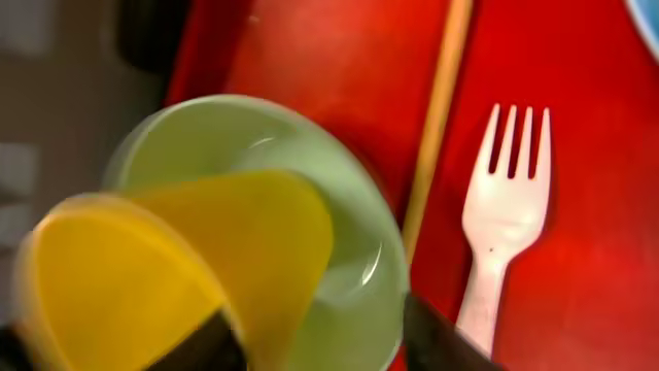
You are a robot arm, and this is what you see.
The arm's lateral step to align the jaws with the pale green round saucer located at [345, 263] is 8 mm right.
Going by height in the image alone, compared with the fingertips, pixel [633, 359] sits lower.
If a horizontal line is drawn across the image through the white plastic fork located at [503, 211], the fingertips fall below it.
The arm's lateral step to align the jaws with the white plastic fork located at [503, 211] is 62 mm right.
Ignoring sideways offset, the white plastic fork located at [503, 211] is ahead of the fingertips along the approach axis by 32 mm.
